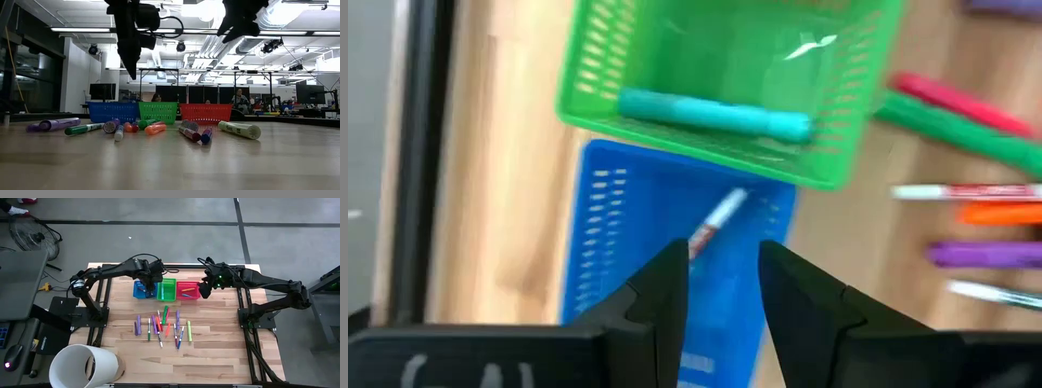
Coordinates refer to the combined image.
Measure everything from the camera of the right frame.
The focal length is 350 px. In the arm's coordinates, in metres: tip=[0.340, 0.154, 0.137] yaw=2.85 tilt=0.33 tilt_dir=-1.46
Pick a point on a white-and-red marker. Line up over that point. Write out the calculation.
White-and-red marker: pixel (717, 221)
Spot straight below the gripper: (739, 218)
Error right in the picture ≈ -0.014 m
Error up in the picture ≈ -0.002 m
Picture right, in the arm's axes = (cos(yaw), sin(yaw)) = (cos(2.85), sin(2.85)) = (-0.958, 0.287)
Picture up, in the arm's axes = (-sin(yaw), cos(yaw)) = (-0.287, -0.958)
Move = error right × picture right + error up × picture up = -0.014 × (-0.958, 0.287) + (-0.002) × (-0.287, -0.958) = (0.014, -0.002) m
Goal = tip + move = (0.340, 0.154) + (0.014, -0.002) = (0.354, 0.152) m
Distance to move = √(0.014² + (-0.002)²) = 0.014 m
Lined up before moving (within 0.02 m)? 0.014 < 0.02, so yes
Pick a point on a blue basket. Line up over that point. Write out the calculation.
Blue basket: pixel (608, 238)
Spot straight below the gripper: (739, 218)
Error right in the picture ≈ -0.084 m
Error up in the picture ≈ -0.014 m
Picture right, in the arm's axes = (cos(yaw), sin(yaw)) = (cos(2.85), sin(2.85)) = (-0.958, 0.287)
Picture up, in the arm's axes = (-sin(yaw), cos(yaw)) = (-0.287, -0.958)
Move = error right × picture right + error up × picture up = -0.084 × (-0.958, 0.287) + (-0.014) × (-0.287, -0.958) = (0.084, -0.011) m
Goal = tip + move = (0.340, 0.154) + (0.084, -0.011) = (0.424, 0.143) m
Distance to move = √(0.084² + (-0.011)²) = 0.085 m
Lined up before moving (within 0.02 m)? 0.085 ≥ 0.02, so no
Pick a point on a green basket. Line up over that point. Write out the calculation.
Green basket: pixel (582, 101)
Spot straight below the gripper: (739, 218)
Error right in the picture ≈ -0.085 m
Error up in the picture ≈ 0.068 m
Picture right, in the arm's axes = (cos(yaw), sin(yaw)) = (cos(2.85), sin(2.85)) = (-0.958, 0.287)
Picture up, in the arm's axes = (-sin(yaw), cos(yaw)) = (-0.287, -0.958)
Move = error right × picture right + error up × picture up = -0.085 × (-0.958, 0.287) + 0.068 × (-0.287, -0.958) = (0.062, -0.090) m
Goal = tip + move = (0.340, 0.154) + (0.062, -0.090) = (0.402, 0.064) m
Distance to move = √(0.062² + (-0.090)²) = 0.109 m
Lined up before moving (within 0.02 m)? 0.109 ≥ 0.02, so no
